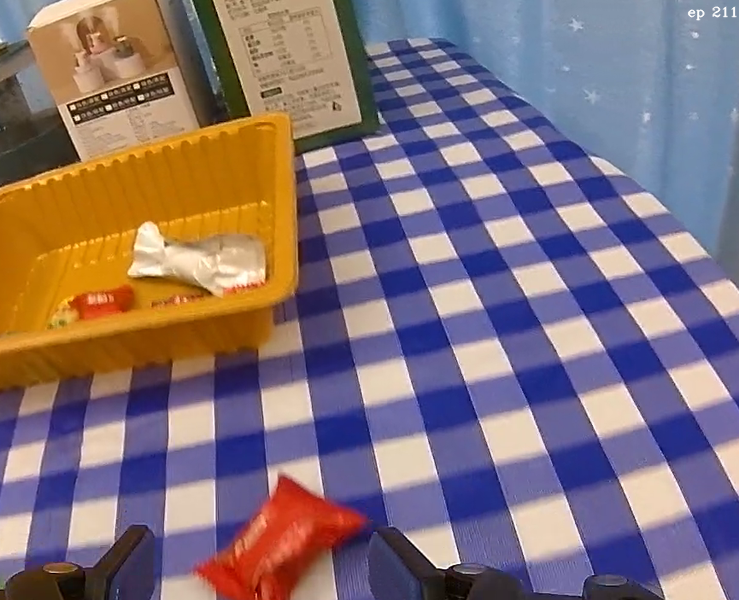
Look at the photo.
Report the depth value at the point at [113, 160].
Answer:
The estimated depth of the point at [113, 160] from the camera is 46.9 cm.
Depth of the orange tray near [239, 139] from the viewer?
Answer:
The camera sees the orange tray near [239, 139] at a depth of 46.8 cm.
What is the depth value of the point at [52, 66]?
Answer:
Along the camera's viewing axis, the point at [52, 66] is 53.7 cm out.
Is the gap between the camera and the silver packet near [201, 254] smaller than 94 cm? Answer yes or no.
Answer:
Yes.
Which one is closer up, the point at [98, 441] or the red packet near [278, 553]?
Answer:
Of the two, the point at [98, 441] and the red packet near [278, 553], the one nearest the camera is the red packet near [278, 553].
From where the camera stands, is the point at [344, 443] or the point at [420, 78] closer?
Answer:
In this photo, of the point at [344, 443] and the point at [420, 78], the one closer to the camera is the point at [344, 443].
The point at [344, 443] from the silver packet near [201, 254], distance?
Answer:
The estimated distance from the silver packet near [201, 254] to the point at [344, 443] is 17.4 cm.
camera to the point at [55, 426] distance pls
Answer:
The point at [55, 426] appears at a camera distance of 35.4 cm.
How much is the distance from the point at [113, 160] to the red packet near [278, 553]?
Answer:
In the real scene, the point at [113, 160] and the red packet near [278, 553] are separated by 35.2 cm, point to point.
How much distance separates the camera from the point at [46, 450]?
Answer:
From where the picture was taken, the point at [46, 450] is about 34.1 cm away.
